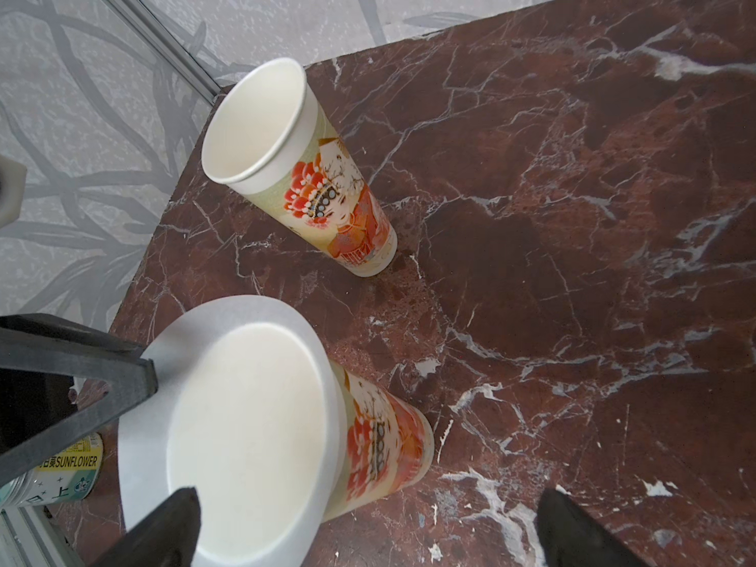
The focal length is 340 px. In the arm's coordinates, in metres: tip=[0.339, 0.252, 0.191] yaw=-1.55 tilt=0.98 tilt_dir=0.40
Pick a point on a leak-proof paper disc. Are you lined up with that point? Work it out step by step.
Leak-proof paper disc: pixel (247, 439)
Going straight down, the gripper lands at: (492, 483)
Gap right in the image ≈ -0.062 m
Gap up in the image ≈ 0.018 m
Image right, in the arm's axes = (cos(yaw), sin(yaw)) = (cos(-1.55), sin(-1.55)) = (0.021, -1.000)
Image up, in the arm's axes = (-sin(yaw), cos(yaw)) = (1.000, 0.021)
Move = gap right × image right + gap up × image up = -0.062 × (0.021, -1.000) + 0.018 × (1.000, 0.021) = (0.017, 0.062) m
Target = tip + move = (0.339, 0.252) + (0.017, 0.062) = (0.356, 0.314) m
Distance to move = √(0.017² + 0.062²) = 0.064 m
Lined up (within 0.02 m)? 0.064 ≥ 0.02, so no
